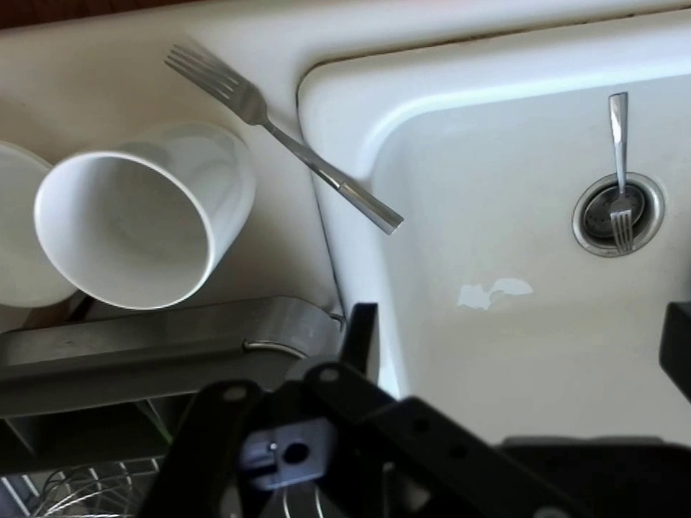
Suppose someone stood far beyond both objects, looking straight back toward the camera. Which would be farther from them, the drain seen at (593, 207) or the white mug?
Options: the drain | the white mug
the white mug
Suppose the camera faces due south. Is the white mug on the west or east side of the drain?
Options: east | west
east
If this photo were mirrored horizontally, which would appear on the right, the white mug or the drain?
Options: the drain | the white mug
the white mug
Would it be correct to say the white mug sits farther from the lens than the drain?
Options: yes | no
no
